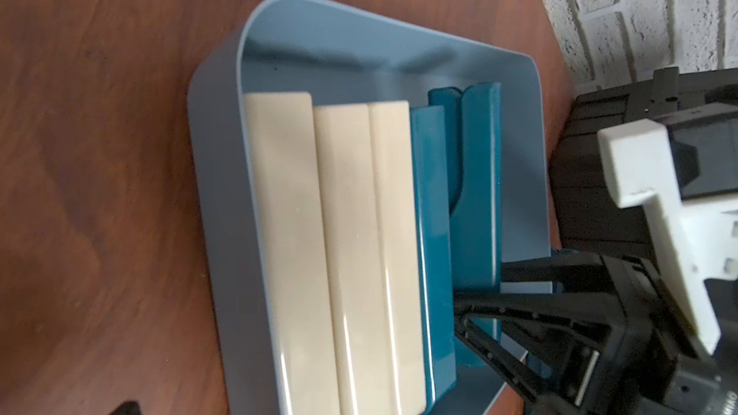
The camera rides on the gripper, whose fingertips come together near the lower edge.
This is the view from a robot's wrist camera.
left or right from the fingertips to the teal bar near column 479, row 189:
right
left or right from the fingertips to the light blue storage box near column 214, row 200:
left
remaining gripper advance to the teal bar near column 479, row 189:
14 cm
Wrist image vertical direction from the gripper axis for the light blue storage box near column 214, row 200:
up
